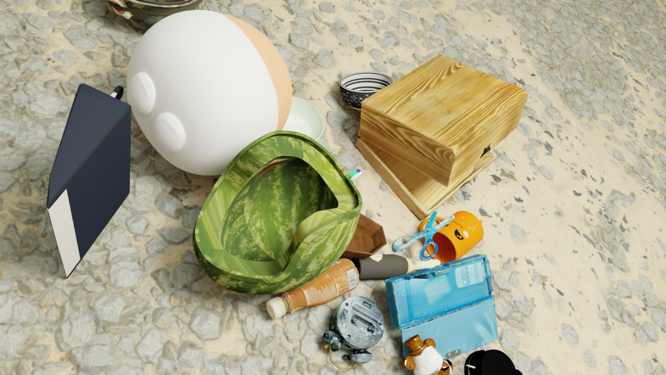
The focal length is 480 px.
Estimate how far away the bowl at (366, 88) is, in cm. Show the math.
Edges: (339, 83), (392, 82)
Real size ≈ 12.1 cm
Apparent size = sqrt((392 - 339)^2 + (83 - 82)^2) = 53 px
Distance from the camera = focal length * real size / apparent size = 480 * 12.1 / 53 = 109.6 cm
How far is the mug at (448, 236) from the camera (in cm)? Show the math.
Edges: (434, 257), (483, 230)
Real size ≈ 11.6 cm
Apparent size = sqrt((483 - 434)^2 + (257 - 230)^2) = 56 px
Distance from the camera = focal length * real size / apparent size = 480 * 11.6 / 56 = 99.4 cm
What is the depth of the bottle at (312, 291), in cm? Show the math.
Edges: (271, 318), (357, 268)
Real size ≈ 16.8 cm
Apparent size = sqrt((357 - 271)^2 + (318 - 268)^2) = 99 px
Distance from the camera = focal length * real size / apparent size = 480 * 16.8 / 99 = 81.5 cm
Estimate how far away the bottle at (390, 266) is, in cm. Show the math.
Edges: (358, 272), (440, 261)
Real size ≈ 15.7 cm
Apparent size = sqrt((440 - 358)^2 + (272 - 261)^2) = 83 px
Distance from the camera = focal length * real size / apparent size = 480 * 15.7 / 83 = 90.8 cm
